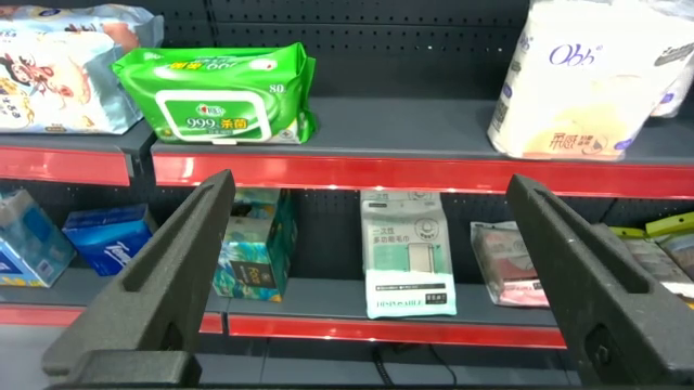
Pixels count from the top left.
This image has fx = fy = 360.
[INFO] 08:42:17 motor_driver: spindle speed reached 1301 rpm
Operator: The surface at [235, 233] and the shelf located at [324, 171]: distance? A rough figure will do.
Robot: 10 inches
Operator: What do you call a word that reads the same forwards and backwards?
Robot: A palindrome
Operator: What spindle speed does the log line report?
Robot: 1301 rpm
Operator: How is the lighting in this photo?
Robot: Bright and fairly even
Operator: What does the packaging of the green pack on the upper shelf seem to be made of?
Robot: Soft, shiny plastic
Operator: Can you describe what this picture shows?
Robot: Two dark gripper fingers reach towards red-edged store shelves holding packs of wipes, tissue boxes and other packaged goods.
